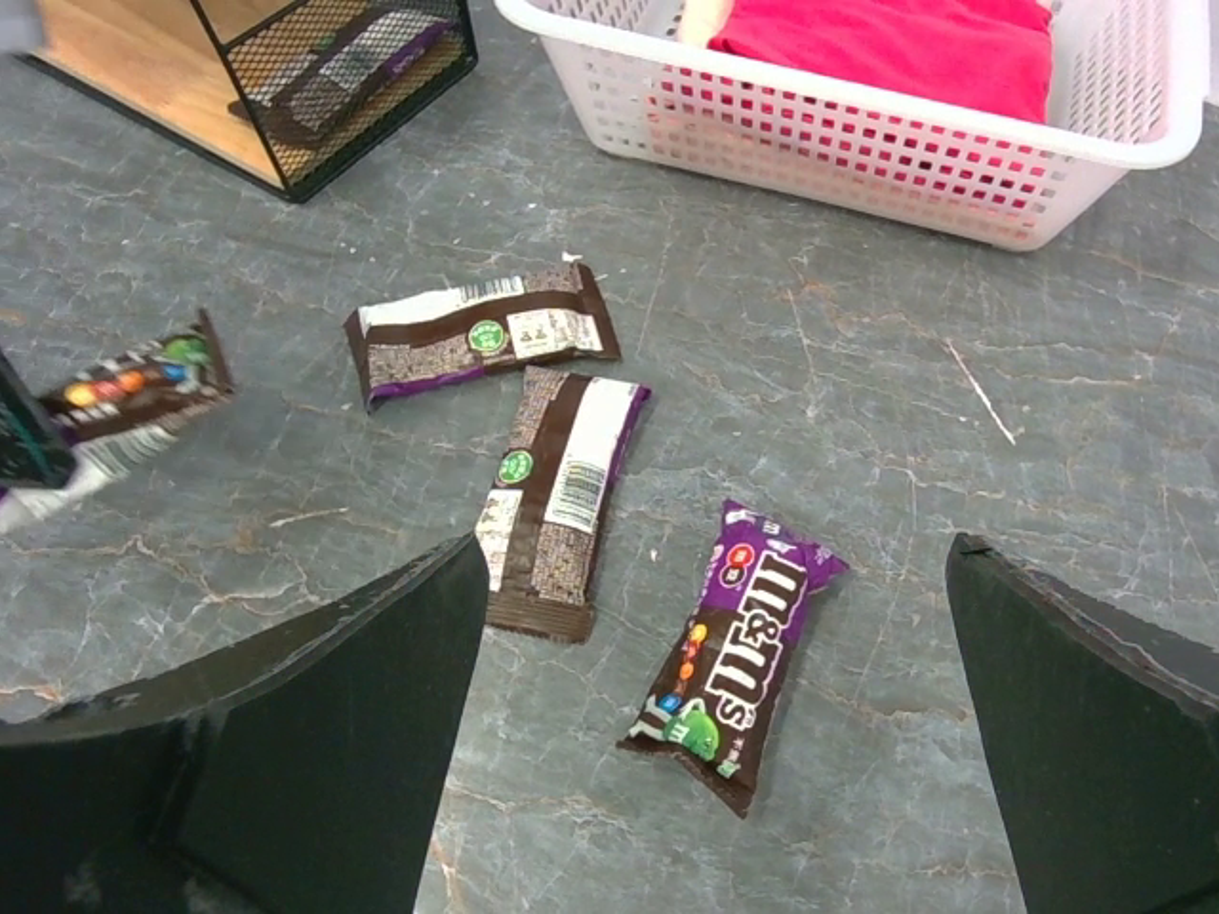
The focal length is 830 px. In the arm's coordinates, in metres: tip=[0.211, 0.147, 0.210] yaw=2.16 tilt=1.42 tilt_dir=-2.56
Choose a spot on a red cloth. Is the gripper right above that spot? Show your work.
Red cloth: pixel (960, 52)
Going straight down, the gripper lands at: (694, 749)
Error right in the picture ≈ 0.146 m
Error up in the picture ≈ 0.384 m
Picture right, in the arm's axes = (cos(yaw), sin(yaw)) = (cos(2.16), sin(2.16)) = (-0.556, 0.831)
Picture up, in the arm's axes = (-sin(yaw), cos(yaw)) = (-0.831, -0.556)
Move = error right × picture right + error up × picture up = 0.146 × (-0.556, 0.831) + 0.384 × (-0.831, -0.556) = (-0.400, -0.092) m
Target = tip + move = (0.211, 0.147) + (-0.400, -0.092) = (-0.189, 0.055) m
Length of the move = √((-0.400)² + (-0.092)²) = 0.410 m
Lined up (within 0.02 m)? 0.410 ≥ 0.02, so no
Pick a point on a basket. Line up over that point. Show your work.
Basket: pixel (966, 172)
Going straight down, the gripper lands at: (694, 749)
Error right in the picture ≈ 0.128 m
Error up in the picture ≈ 0.268 m
Picture right, in the arm's axes = (cos(yaw), sin(yaw)) = (cos(2.16), sin(2.16)) = (-0.556, 0.831)
Picture up, in the arm's axes = (-sin(yaw), cos(yaw)) = (-0.831, -0.556)
Move = error right × picture right + error up × picture up = 0.128 × (-0.556, 0.831) + 0.268 × (-0.831, -0.556) = (-0.294, -0.043) m
Target = tip + move = (0.211, 0.147) + (-0.294, -0.043) = (-0.083, 0.104) m
Length of the move = √((-0.294)² + (-0.043)²) = 0.297 m
Lined up already (within 0.02 m)? 0.297 ≥ 0.02, so no
